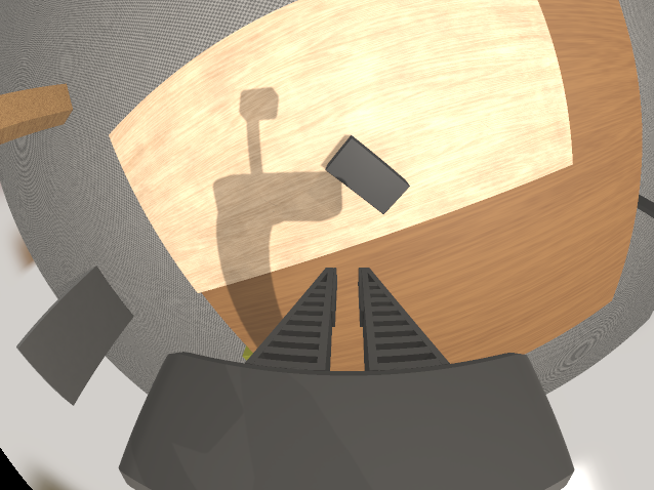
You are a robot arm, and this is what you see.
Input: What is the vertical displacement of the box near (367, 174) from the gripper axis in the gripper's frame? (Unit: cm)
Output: 1.1 centimetres up.
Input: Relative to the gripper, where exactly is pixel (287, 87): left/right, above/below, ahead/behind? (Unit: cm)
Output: 7.2 centimetres to the left, then 11.2 centimetres up, then 19.5 centimetres forward.
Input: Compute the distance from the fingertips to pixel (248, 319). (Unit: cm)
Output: 37.1 centimetres.
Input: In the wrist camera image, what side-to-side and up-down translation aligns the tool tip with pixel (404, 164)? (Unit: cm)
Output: 7.1 centimetres to the right, then 1.7 centimetres up.
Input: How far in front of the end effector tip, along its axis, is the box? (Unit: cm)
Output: 16.2 centimetres.
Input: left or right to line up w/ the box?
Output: Right.
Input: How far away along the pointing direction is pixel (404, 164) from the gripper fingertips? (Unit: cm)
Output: 19.0 centimetres.
